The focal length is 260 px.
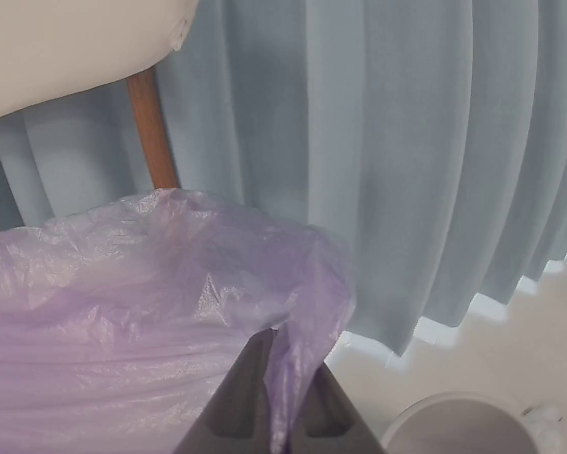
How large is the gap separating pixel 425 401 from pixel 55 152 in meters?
0.589

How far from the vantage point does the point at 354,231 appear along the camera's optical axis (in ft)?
1.600

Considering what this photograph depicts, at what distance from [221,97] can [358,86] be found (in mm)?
200

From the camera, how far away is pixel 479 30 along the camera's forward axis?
30.5cm

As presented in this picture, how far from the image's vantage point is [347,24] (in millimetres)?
280

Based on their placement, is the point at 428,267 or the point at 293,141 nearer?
the point at 293,141

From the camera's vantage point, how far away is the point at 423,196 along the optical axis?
384 mm

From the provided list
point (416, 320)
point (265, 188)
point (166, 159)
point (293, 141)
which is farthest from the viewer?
point (416, 320)

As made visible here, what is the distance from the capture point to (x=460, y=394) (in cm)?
28.4

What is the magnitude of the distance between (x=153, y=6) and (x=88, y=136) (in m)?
0.249

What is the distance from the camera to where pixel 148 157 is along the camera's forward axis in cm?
25.8

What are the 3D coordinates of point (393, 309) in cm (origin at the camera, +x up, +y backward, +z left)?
(-17.5, -52.3, -22.7)

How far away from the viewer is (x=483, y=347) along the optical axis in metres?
0.561

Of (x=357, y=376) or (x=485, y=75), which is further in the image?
(x=357, y=376)

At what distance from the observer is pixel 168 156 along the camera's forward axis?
0.270 meters

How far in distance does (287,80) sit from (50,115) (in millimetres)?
313

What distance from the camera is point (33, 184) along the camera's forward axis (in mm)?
284

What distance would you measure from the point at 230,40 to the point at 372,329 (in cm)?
63.3

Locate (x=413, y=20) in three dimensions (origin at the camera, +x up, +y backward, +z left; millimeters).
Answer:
(269, -268, -178)

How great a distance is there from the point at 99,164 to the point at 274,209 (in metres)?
0.268

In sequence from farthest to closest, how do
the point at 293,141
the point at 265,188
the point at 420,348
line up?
the point at 420,348, the point at 265,188, the point at 293,141

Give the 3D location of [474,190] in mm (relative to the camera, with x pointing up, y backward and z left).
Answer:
(62, -442, -369)
